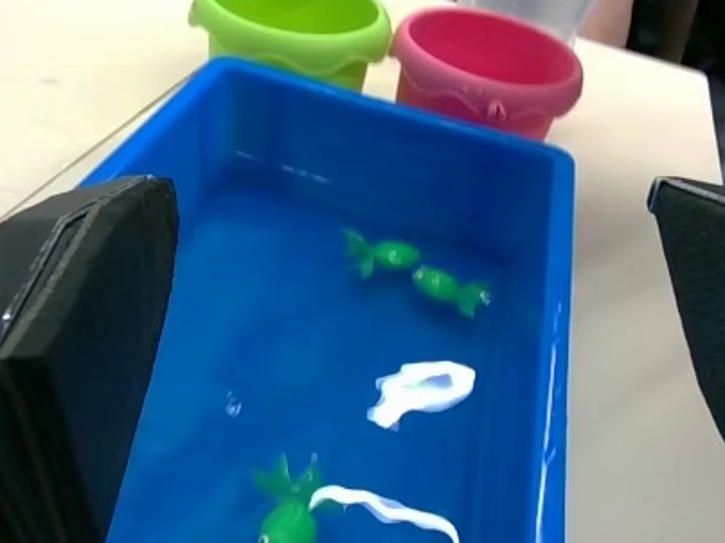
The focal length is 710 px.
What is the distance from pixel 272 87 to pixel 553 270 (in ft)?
0.561

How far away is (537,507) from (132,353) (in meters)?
0.156

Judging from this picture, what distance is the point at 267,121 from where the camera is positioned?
0.366 metres

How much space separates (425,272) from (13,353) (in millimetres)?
299

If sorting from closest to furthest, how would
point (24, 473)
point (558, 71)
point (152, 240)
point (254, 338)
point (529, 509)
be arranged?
point (24, 473)
point (152, 240)
point (529, 509)
point (254, 338)
point (558, 71)

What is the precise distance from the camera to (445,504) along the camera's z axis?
0.862 feet

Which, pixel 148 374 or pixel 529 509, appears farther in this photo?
pixel 529 509

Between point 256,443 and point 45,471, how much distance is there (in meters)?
0.210

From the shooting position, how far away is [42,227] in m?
0.072

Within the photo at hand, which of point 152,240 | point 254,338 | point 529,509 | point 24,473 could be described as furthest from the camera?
point 254,338

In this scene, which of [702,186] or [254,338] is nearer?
[702,186]

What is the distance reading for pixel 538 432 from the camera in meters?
0.220

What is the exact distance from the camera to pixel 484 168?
0.347m

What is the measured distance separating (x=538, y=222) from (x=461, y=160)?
5.1 centimetres

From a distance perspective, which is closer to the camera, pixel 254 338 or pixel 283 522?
pixel 283 522

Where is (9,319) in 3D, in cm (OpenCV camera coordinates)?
(-3.0, 0.4, 6.1)

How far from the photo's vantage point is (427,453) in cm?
27.8

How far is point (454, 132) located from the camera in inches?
13.46

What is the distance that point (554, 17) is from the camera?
46.4 cm

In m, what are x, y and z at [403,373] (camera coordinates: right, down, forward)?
(0.018, 0.044, 0.310)

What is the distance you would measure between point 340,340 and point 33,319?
0.261 metres

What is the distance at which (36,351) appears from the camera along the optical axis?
0.192 ft

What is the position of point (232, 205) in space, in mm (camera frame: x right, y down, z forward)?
(-70, -36, 380)
